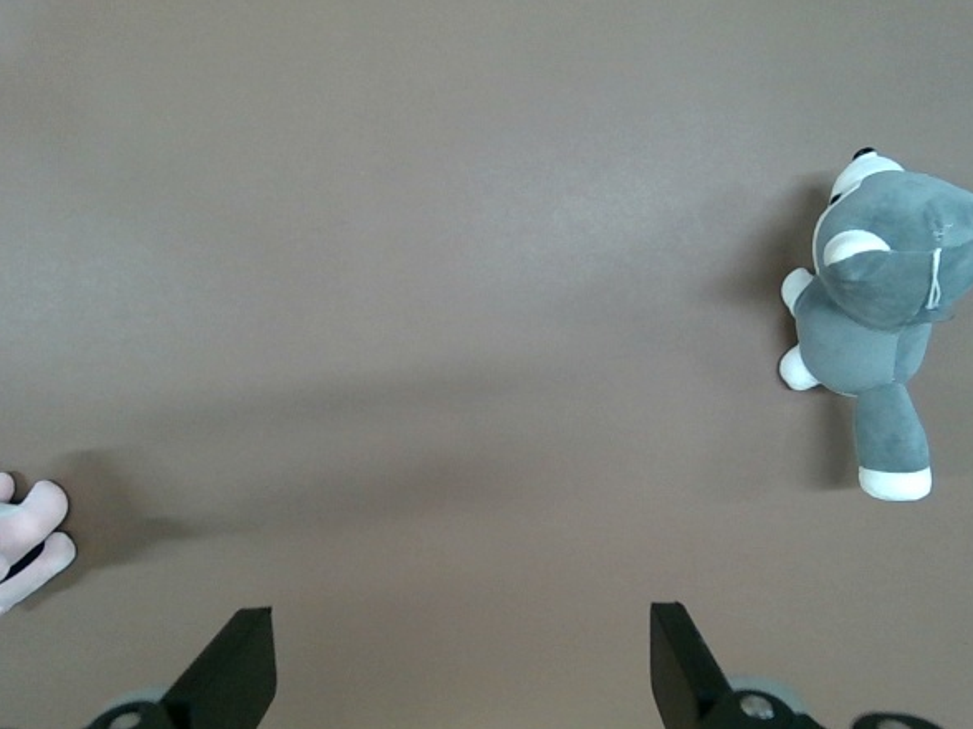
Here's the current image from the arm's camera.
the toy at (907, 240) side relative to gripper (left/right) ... right
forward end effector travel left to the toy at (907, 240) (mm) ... 283
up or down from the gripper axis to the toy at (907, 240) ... up
